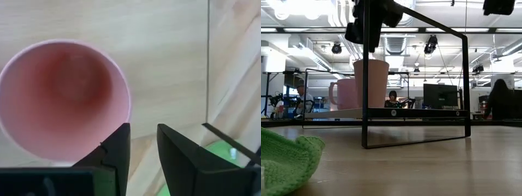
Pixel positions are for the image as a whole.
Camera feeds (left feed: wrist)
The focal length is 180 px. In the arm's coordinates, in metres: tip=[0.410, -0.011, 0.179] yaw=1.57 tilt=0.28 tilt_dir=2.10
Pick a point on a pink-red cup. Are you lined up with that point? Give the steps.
Pink-red cup: at (61, 93)
Where the gripper would land: (113, 95)
Gap right in the picture: about -0.063 m
Gap up in the picture: about 0.006 m
Picture right, in the arm's axes = (cos(yaw), sin(yaw)) = (cos(1.57), sin(1.57)) = (0.001, 1.000)
Picture up, in the arm's axes = (-sin(yaw), cos(yaw)) = (-1.000, 0.001)
Move = gap right * picture right + gap up * picture up = -0.063 * (0.001, 1.000) + 0.006 * (-1.000, 0.001) = (-0.006, -0.063) m
Target = tip + move = (0.410, -0.011) + (-0.006, -0.063) = (0.404, -0.074) m
Length of the move = sqrt((-0.006)^2 + (-0.063)^2) = 0.063 m
Lined up (within 0.02 m)? 0.063 >= 0.02, so no
